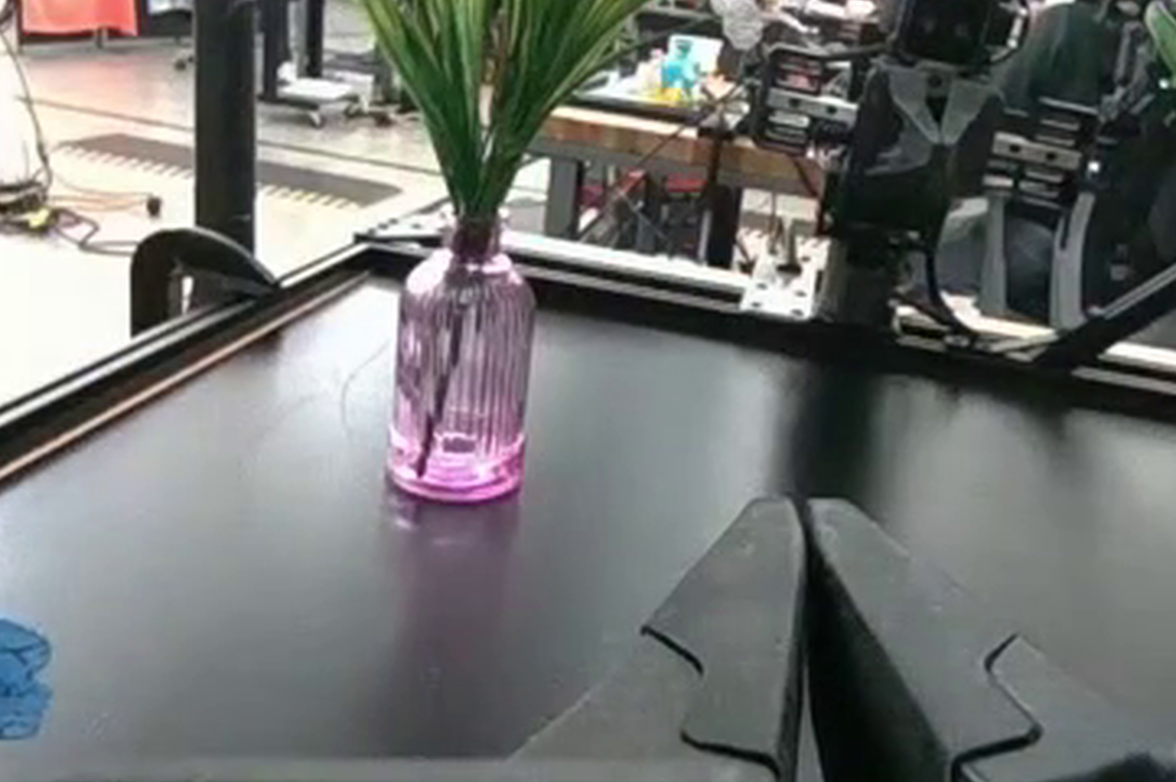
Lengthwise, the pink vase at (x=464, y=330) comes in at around 127mm.
